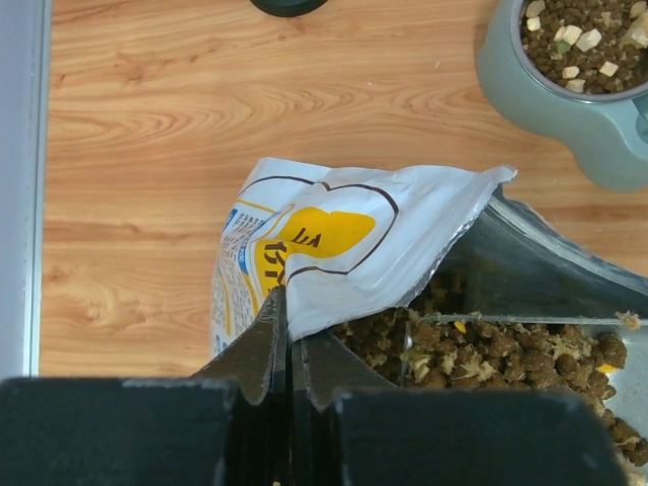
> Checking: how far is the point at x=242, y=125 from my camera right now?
44.2 cm
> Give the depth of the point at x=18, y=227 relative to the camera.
47.3 cm
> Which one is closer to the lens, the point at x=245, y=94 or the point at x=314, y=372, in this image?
the point at x=314, y=372
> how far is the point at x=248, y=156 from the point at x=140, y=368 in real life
24.6 cm
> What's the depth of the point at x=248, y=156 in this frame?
43.9 cm
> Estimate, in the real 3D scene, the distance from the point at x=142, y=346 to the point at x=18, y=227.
20.5 cm
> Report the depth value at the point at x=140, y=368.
44.1 cm
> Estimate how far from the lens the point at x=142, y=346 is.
44.2 cm
